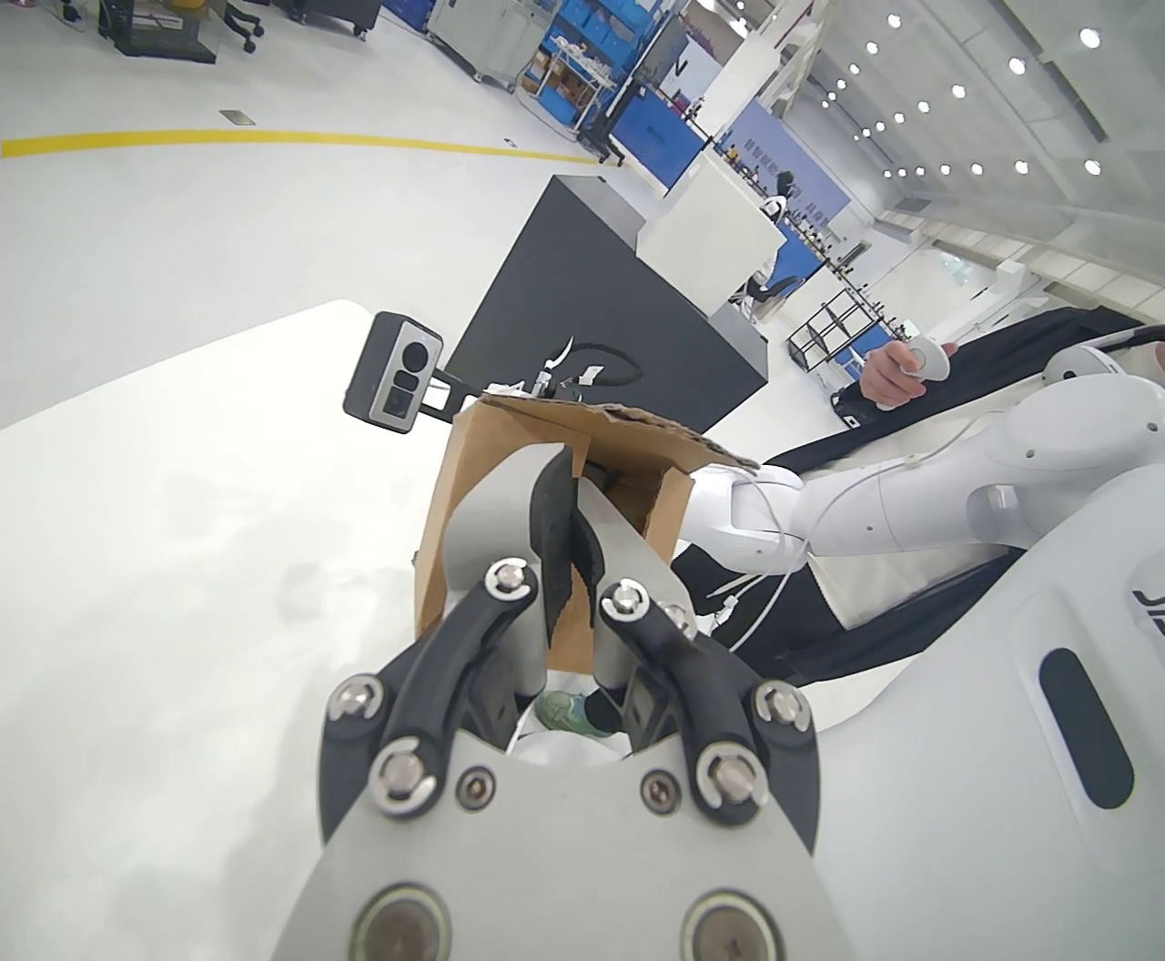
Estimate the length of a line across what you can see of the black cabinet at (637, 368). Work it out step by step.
True size ≈ 74.4 cm
Edge pixels: (491, 284), (722, 418)
Apparent size = √((722 - 491)² + (418 - 284)²) = 267 px
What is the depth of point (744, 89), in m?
5.41
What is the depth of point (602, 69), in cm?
509.8
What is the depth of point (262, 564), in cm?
43.9
